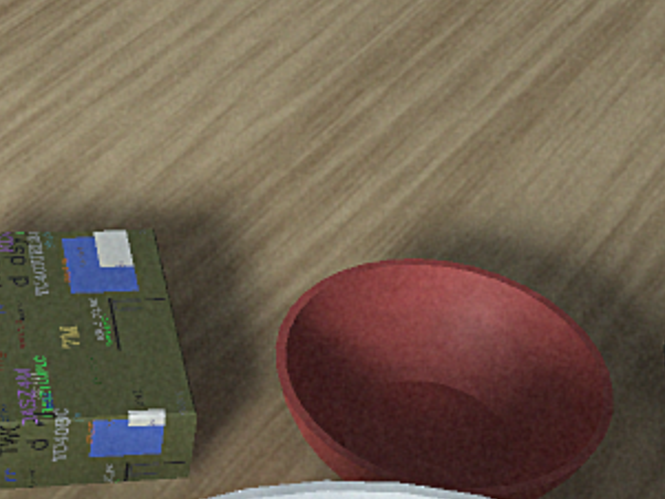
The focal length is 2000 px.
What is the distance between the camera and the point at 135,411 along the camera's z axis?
57.8 centimetres

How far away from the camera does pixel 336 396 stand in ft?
2.05

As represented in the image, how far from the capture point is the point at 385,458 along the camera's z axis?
0.61 m

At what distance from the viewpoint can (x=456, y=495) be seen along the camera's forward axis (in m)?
0.45

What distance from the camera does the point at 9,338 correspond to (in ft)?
1.95

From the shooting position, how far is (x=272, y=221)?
2.290ft

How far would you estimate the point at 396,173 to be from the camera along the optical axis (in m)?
0.73
